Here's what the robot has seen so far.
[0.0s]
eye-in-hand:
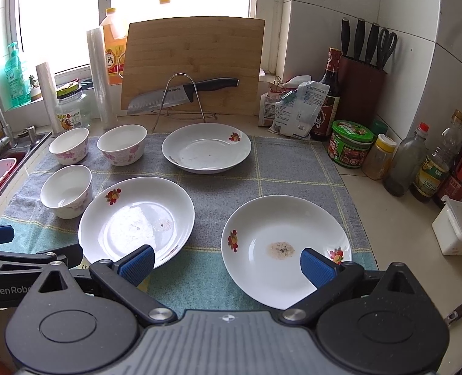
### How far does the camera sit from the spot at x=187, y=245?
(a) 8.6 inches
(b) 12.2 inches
b

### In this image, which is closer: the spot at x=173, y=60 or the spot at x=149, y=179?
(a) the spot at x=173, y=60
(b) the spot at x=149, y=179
b

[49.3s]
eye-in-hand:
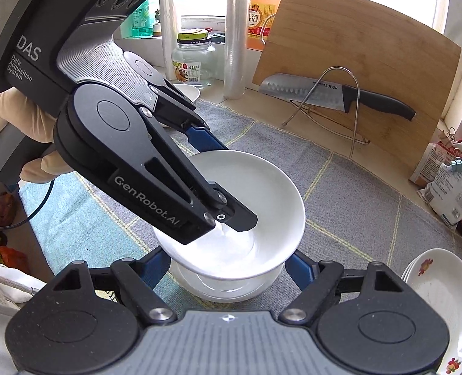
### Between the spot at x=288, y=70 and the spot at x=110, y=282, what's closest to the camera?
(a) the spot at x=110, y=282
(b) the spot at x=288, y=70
a

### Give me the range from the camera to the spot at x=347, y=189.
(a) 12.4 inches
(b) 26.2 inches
a

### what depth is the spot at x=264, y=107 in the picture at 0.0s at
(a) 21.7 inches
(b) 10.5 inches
a

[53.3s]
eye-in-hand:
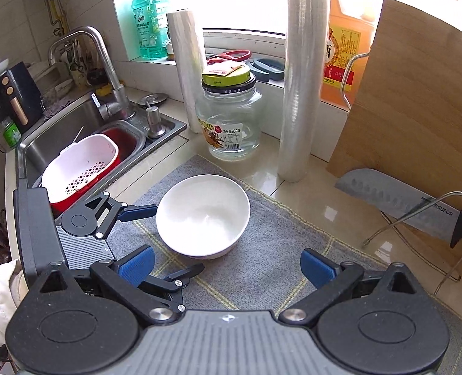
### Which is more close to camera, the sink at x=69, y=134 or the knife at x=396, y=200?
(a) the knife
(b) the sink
a

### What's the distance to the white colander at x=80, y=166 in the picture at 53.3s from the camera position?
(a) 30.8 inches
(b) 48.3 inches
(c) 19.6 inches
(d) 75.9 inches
c

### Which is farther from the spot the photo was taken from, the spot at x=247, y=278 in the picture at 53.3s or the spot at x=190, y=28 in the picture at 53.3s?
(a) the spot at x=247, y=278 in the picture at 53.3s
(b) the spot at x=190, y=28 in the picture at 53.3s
b

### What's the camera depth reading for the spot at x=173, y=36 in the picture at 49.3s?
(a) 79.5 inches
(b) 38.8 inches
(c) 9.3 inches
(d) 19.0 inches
d

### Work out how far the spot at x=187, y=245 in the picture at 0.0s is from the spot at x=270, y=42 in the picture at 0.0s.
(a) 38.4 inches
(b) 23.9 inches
b

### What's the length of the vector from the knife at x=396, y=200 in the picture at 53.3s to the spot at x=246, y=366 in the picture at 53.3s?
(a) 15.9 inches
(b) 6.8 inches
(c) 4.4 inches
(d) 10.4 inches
d

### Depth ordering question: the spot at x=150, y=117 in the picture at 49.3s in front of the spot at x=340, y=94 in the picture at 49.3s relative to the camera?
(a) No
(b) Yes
b

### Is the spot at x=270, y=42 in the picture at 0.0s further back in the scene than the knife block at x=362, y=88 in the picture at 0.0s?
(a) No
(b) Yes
b

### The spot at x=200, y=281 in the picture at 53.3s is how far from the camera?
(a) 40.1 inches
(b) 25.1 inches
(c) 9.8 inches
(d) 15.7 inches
c

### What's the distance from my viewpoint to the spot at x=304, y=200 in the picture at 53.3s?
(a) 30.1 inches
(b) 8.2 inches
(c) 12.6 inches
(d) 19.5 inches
c

